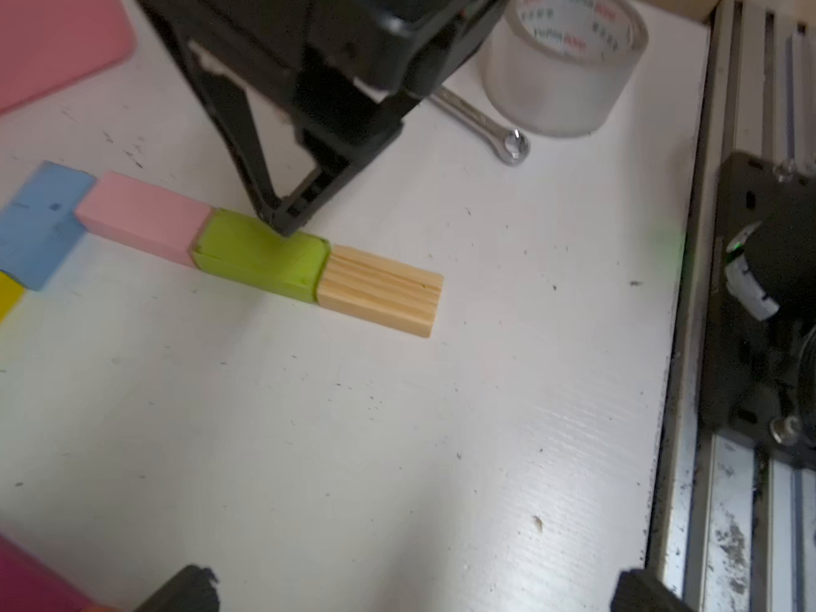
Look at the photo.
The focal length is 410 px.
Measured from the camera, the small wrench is 0.265 metres away.
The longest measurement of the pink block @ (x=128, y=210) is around 0.058 metres.
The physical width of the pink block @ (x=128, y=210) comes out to 0.032 metres.
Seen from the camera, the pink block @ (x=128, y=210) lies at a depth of 0.205 metres.
